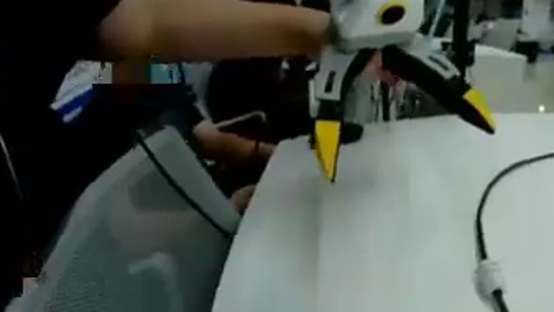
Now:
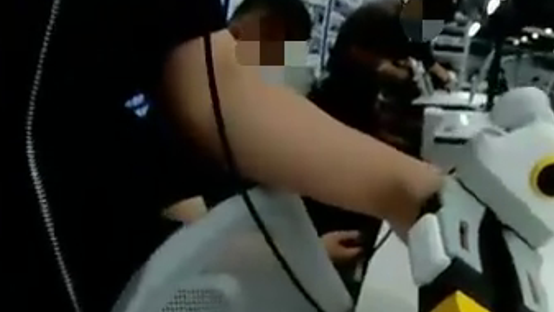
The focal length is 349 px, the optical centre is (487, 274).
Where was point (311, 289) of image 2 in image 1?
[203, 207]
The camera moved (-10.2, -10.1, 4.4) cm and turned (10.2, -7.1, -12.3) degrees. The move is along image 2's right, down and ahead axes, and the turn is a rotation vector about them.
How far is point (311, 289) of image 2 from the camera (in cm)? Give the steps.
Same point in image 1: (203, 207)
Lens distortion: too large to triangulate
Depth by eye ≈ 31.3 cm
